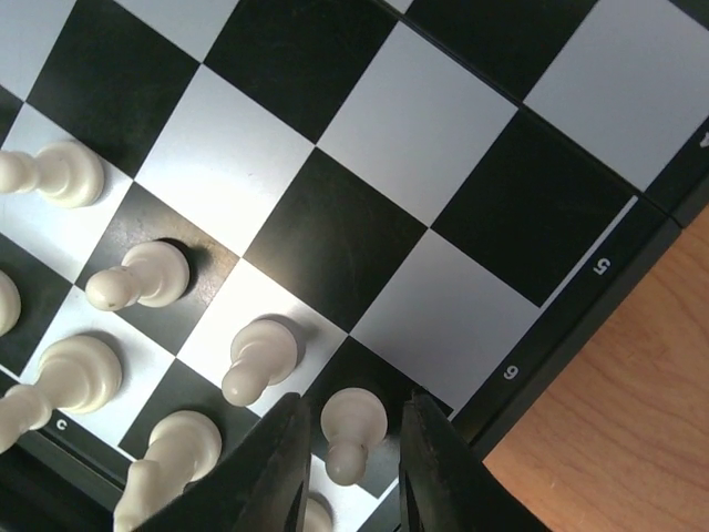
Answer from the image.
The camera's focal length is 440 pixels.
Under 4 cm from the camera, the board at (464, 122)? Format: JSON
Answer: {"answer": false}
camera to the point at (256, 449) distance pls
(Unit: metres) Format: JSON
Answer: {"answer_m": 0.065}
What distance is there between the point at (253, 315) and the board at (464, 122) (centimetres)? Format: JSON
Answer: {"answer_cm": 6.6}
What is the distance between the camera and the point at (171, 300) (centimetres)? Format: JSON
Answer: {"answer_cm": 10.1}
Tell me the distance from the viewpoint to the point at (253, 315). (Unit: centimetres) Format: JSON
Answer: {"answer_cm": 10.6}
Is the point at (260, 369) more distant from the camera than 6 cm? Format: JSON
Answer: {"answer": true}
